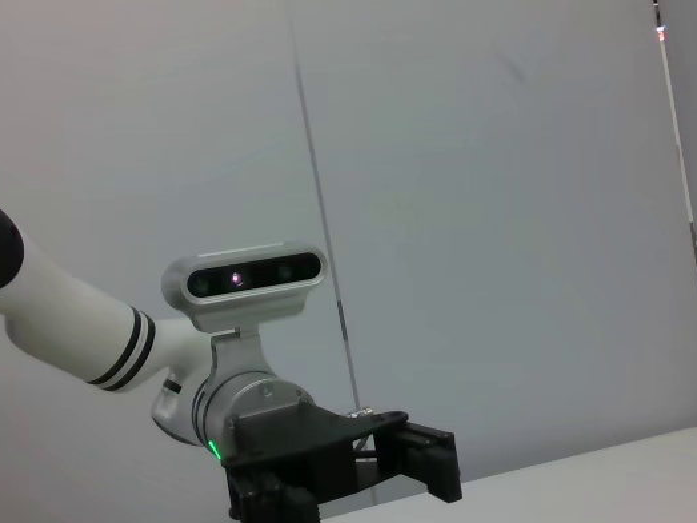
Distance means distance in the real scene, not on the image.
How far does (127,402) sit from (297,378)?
0.176m

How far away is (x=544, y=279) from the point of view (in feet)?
2.967

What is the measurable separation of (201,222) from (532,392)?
0.411 meters

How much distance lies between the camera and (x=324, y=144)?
2.841ft

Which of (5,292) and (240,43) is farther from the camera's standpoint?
(240,43)

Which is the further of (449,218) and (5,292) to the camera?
(449,218)

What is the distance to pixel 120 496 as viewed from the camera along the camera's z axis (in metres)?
0.850

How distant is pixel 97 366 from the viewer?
20.49 inches

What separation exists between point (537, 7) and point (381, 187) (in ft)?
0.873

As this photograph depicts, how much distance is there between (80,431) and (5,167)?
10.89 inches

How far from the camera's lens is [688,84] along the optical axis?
2.845 ft

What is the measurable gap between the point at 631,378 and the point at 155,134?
591mm

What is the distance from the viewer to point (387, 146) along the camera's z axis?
2.871ft

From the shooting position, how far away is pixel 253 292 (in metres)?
0.447

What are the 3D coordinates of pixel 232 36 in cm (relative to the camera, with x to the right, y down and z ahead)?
(-12.0, -23.4, 84.9)

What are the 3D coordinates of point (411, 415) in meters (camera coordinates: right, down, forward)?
(0.069, 0.170, 0.889)

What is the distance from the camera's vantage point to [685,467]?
804mm

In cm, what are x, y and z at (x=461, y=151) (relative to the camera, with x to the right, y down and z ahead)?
(12.5, -12.2, 88.7)

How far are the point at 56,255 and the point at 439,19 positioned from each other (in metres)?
0.472

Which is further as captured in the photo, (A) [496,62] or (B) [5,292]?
(A) [496,62]

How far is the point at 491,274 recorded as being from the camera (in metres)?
0.896
